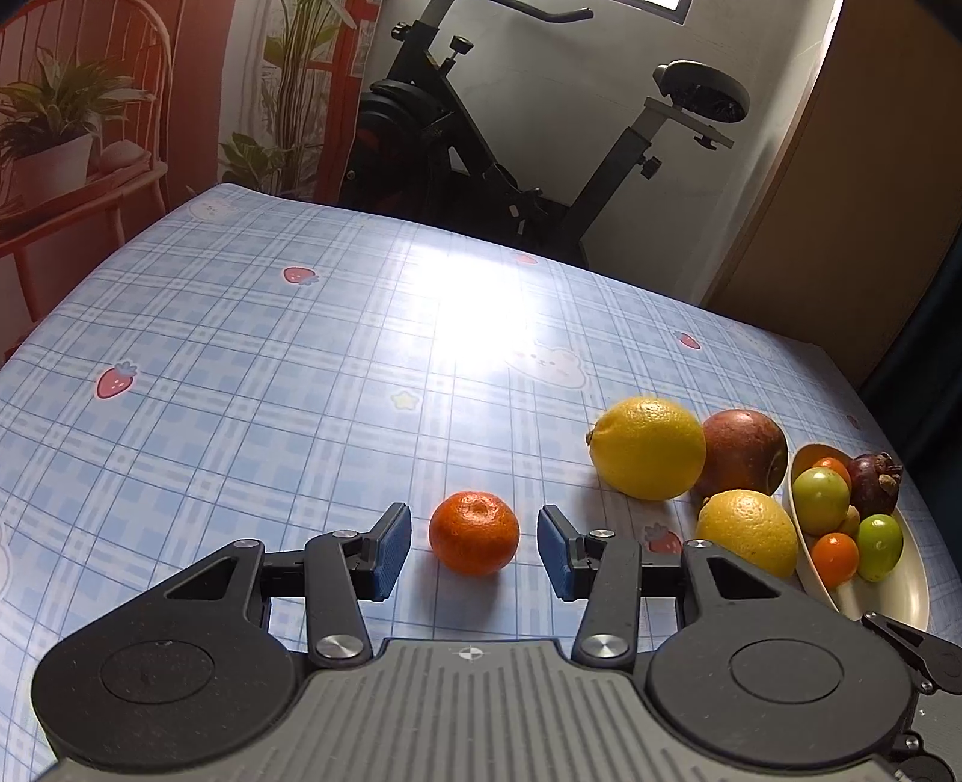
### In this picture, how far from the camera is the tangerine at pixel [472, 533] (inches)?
6.4 in.

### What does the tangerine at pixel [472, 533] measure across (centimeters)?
3.6 cm.

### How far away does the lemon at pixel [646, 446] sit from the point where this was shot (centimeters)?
21.6 cm.

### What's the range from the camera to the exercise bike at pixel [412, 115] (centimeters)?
96.0 cm.

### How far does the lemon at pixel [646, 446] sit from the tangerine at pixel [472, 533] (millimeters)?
107 mm.

